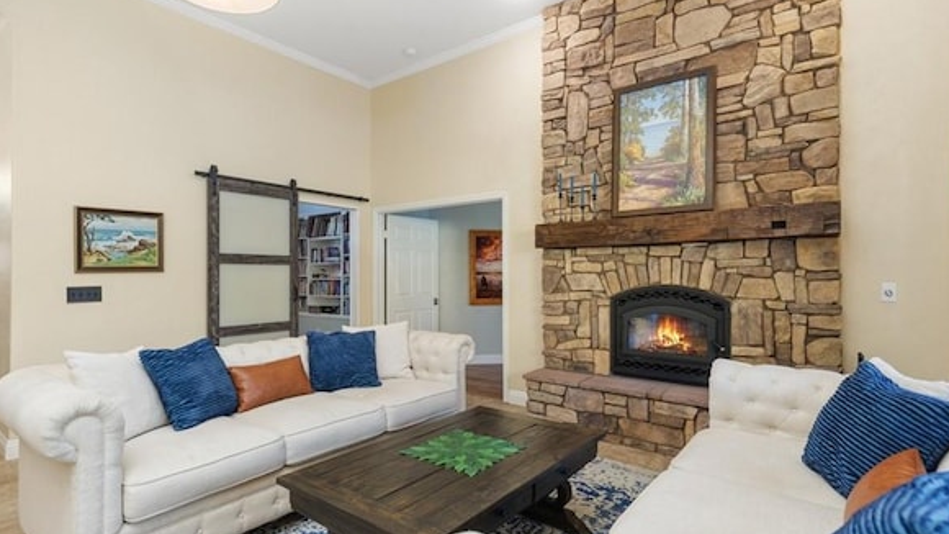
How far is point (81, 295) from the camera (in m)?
3.678
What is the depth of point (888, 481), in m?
1.326
